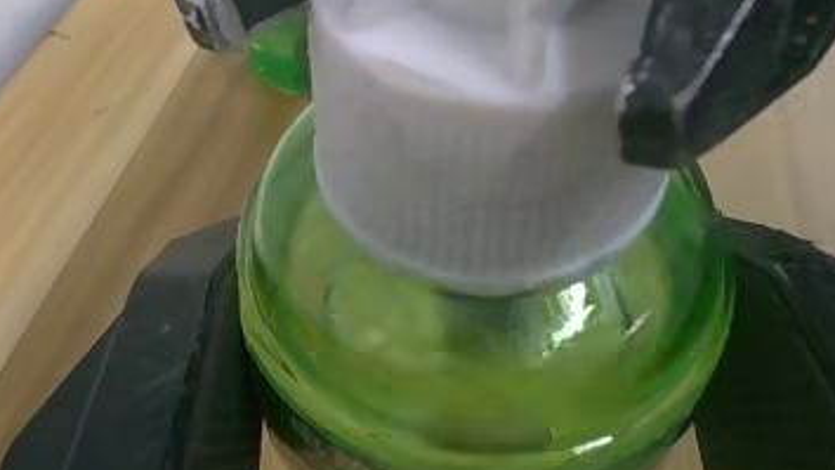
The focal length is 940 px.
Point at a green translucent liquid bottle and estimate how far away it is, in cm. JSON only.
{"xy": [477, 435], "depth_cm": 6.4}
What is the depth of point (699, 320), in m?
0.071
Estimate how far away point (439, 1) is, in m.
0.055
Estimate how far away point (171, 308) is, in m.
0.070
